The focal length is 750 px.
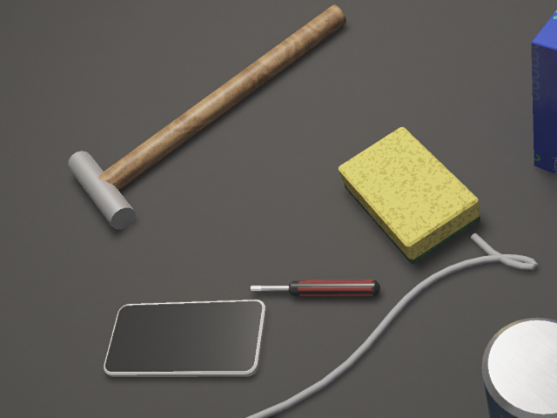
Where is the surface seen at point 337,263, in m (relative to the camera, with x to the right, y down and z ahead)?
(0.052, 0.048, 0.660)

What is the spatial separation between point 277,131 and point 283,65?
85mm

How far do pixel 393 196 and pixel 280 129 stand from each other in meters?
0.176

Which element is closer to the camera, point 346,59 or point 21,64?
point 346,59

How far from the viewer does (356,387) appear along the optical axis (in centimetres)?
58.8

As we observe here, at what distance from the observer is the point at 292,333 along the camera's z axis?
632 mm

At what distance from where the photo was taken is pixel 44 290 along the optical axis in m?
0.739

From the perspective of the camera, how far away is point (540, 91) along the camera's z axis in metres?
0.581

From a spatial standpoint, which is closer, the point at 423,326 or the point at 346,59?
the point at 423,326

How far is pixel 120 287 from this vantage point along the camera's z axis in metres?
0.713

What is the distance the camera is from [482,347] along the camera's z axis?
0.578 meters

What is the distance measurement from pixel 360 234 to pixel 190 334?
0.175 metres

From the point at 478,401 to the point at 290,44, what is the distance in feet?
1.419

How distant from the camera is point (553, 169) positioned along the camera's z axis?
25.43 inches

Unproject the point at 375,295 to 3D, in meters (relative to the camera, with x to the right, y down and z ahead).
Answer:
(0.081, 0.073, 0.626)

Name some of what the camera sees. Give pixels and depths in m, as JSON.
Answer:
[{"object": "hammer", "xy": [193, 121], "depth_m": 0.788}, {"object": "sponge", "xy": [410, 194], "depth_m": 0.643}, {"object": "phone", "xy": [187, 340], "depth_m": 0.648}]

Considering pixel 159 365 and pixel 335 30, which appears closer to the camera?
pixel 159 365

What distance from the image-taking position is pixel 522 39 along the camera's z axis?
29.61 inches
